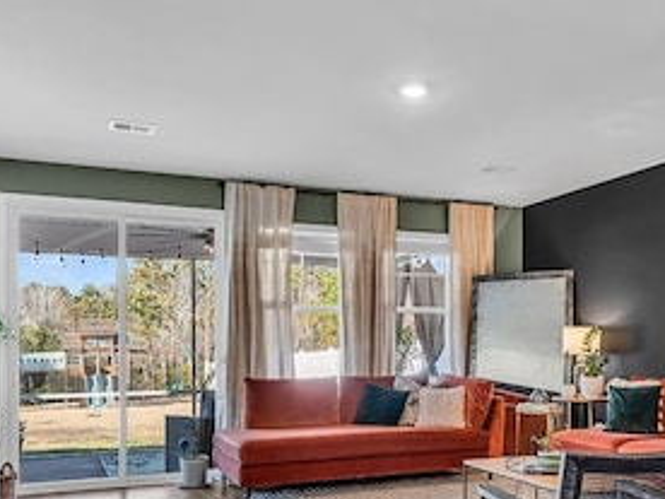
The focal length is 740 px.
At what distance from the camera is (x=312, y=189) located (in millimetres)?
7016

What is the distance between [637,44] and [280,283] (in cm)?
375

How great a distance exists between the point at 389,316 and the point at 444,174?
147cm

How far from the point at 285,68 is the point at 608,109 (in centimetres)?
211

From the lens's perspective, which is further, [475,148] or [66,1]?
[475,148]

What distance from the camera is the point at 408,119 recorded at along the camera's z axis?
496cm

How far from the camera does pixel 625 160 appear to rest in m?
6.08

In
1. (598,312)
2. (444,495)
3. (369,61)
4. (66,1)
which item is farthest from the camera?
(598,312)

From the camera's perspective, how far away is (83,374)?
6078mm

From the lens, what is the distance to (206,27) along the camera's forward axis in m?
3.58

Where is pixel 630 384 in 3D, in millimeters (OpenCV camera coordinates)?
(2335, 1064, 5633)

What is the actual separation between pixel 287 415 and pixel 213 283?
134cm

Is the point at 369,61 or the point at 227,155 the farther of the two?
the point at 227,155

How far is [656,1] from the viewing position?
3.28 metres

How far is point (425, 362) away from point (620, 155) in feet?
9.15

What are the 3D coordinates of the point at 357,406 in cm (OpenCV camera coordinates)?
(23, 138, 636)

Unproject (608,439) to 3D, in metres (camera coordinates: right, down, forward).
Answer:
(2.04, 1.41, 5.26)

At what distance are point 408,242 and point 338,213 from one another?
0.87m

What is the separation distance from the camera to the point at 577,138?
5.44 m

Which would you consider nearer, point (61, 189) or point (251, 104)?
point (251, 104)

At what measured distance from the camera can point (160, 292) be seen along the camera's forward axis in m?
6.39

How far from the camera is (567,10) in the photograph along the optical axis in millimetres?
3390

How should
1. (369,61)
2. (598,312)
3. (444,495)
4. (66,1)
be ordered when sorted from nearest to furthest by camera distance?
(66,1) → (369,61) → (444,495) → (598,312)
